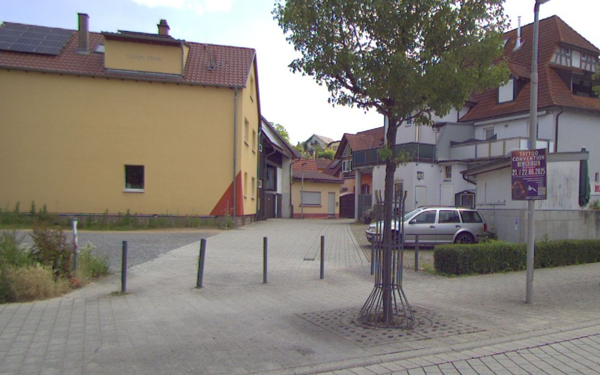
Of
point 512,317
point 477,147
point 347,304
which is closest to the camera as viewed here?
point 512,317

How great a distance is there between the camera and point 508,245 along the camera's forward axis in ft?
41.1

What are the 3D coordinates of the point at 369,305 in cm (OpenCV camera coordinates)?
(112, 182, 769)

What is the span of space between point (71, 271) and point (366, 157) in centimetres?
2654

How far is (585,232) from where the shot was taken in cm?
1618

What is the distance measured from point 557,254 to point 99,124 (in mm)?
20279

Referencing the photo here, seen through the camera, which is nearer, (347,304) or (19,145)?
(347,304)

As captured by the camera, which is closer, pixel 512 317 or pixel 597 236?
pixel 512 317

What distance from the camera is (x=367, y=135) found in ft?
187

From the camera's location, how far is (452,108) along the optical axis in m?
7.63

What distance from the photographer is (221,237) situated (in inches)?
716

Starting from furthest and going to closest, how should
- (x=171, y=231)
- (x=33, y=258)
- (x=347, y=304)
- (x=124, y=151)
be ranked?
(x=124, y=151) > (x=171, y=231) > (x=33, y=258) > (x=347, y=304)

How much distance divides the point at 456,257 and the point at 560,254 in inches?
190

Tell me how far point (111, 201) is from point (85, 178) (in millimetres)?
1487

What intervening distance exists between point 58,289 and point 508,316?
24.7 ft

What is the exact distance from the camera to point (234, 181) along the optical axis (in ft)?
82.2

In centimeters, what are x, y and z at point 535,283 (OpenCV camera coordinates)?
(506, 197, 995)

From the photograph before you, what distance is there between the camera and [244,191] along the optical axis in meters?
27.7

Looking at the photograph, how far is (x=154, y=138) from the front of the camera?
24.5m

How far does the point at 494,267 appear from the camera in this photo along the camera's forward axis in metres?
12.2

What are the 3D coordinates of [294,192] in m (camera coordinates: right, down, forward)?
(-0.38, 0.50, 44.43)

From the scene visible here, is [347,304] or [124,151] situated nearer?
[347,304]

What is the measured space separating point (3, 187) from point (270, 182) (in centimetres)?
2103
